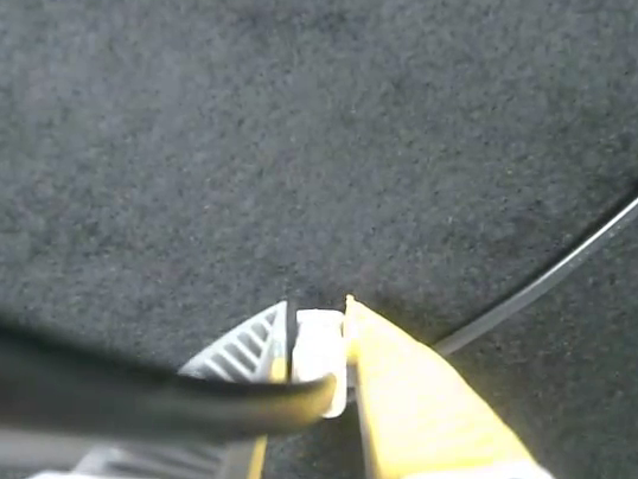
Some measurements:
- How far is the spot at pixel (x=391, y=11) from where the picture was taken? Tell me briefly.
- I'd estimate 115 mm.
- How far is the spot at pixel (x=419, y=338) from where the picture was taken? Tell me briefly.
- I'd estimate 135 mm.
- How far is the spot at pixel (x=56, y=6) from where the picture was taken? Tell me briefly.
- I'd estimate 115 mm.
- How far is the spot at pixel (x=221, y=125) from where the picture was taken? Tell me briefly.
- I'd estimate 121 mm.
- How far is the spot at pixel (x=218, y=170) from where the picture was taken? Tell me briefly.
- I'd estimate 124 mm.
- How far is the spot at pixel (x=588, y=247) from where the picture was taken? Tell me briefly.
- I'd estimate 129 mm.
